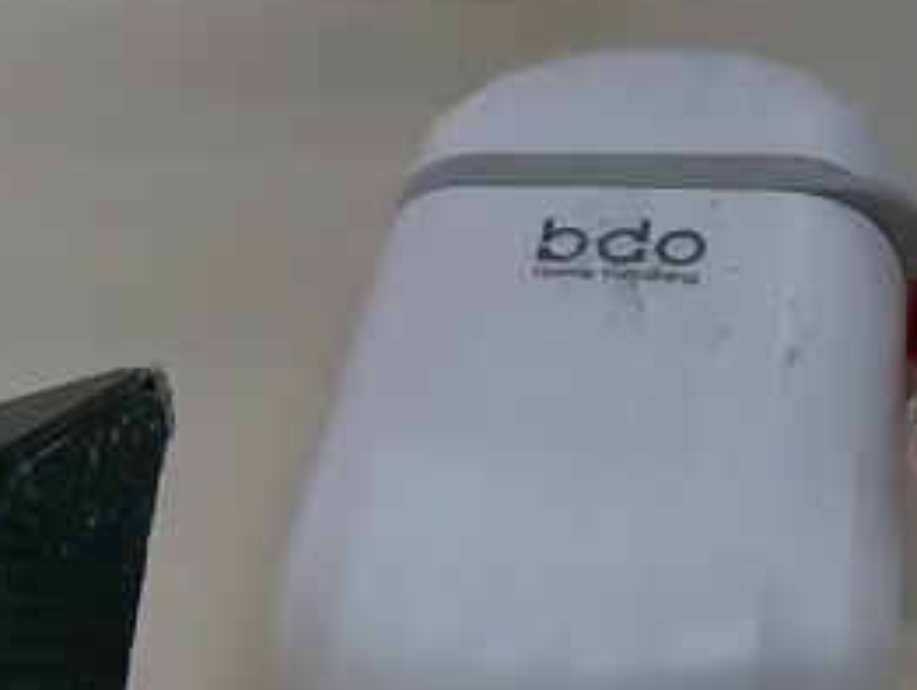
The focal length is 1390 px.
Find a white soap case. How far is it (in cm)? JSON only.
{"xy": [596, 565], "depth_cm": 12.6}
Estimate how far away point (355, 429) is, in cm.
14.6
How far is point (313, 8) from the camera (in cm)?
26.9
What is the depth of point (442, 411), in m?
0.142
